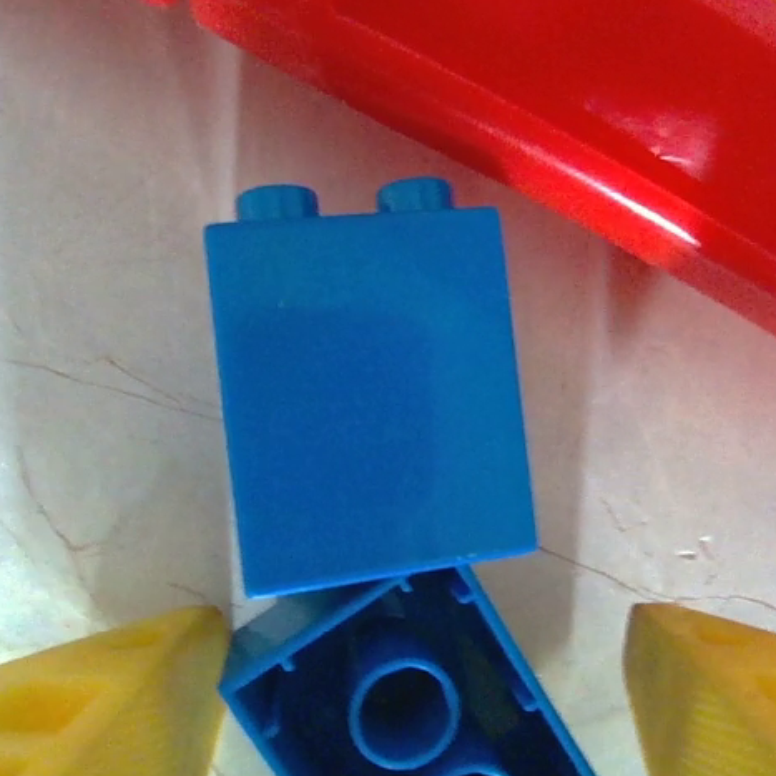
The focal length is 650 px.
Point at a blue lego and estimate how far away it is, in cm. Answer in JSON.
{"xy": [434, 720], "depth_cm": 7.9}
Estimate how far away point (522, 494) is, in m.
0.071
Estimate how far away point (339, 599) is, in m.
0.077
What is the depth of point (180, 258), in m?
0.095
